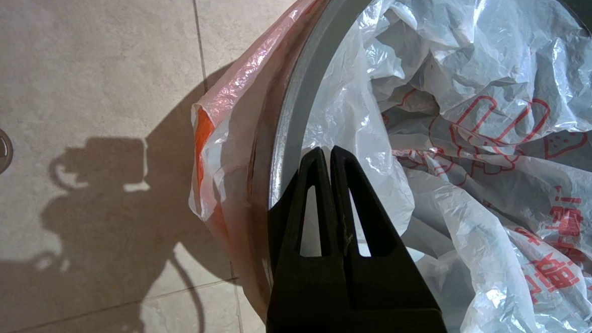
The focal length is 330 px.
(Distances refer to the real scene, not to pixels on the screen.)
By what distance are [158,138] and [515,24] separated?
337 mm

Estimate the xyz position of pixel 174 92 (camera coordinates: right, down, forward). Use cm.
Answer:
(-13.9, -8.3, 37.4)

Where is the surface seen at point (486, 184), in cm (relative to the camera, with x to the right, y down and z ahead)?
(13.5, 1.3, 22.9)

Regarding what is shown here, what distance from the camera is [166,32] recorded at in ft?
1.22

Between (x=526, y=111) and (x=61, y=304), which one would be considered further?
(x=61, y=304)

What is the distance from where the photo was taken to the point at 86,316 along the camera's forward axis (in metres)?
0.35

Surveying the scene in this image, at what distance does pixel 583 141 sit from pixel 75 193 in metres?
0.44

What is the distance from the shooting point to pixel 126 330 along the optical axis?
35.6cm

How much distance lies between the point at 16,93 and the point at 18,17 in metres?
0.08

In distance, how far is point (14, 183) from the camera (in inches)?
12.99

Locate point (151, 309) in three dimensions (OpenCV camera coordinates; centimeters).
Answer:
(-16.3, 16.1, 36.3)

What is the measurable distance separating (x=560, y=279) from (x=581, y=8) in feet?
0.50

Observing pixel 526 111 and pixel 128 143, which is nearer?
pixel 526 111

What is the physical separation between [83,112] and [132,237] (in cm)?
14.4

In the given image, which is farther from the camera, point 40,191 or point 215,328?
point 215,328

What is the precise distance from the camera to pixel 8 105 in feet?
1.08

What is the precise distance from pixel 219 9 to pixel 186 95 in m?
0.11

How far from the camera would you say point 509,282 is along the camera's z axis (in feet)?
0.58

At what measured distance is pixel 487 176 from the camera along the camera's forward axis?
0.747 feet

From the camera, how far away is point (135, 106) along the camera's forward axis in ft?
1.19

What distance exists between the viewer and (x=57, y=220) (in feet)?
1.11
